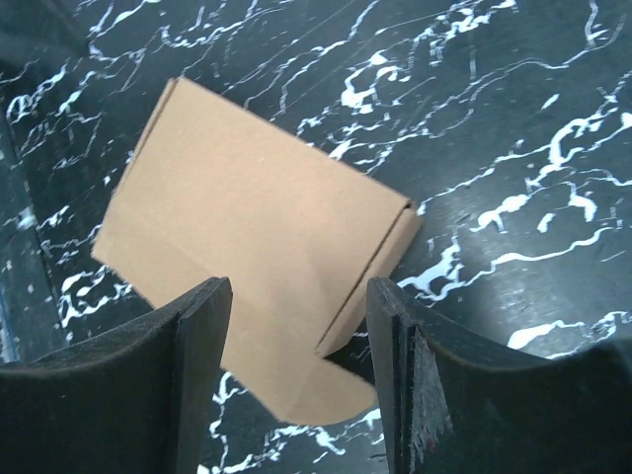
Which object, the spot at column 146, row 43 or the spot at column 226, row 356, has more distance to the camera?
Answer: the spot at column 146, row 43
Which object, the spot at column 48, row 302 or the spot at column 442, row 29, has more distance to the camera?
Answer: the spot at column 48, row 302
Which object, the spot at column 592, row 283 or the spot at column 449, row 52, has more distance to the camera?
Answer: the spot at column 449, row 52
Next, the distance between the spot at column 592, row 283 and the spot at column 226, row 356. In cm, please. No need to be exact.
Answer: 20 centimetres
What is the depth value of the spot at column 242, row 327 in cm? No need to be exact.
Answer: 22 centimetres
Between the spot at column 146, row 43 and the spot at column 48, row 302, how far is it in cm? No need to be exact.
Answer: 25 centimetres
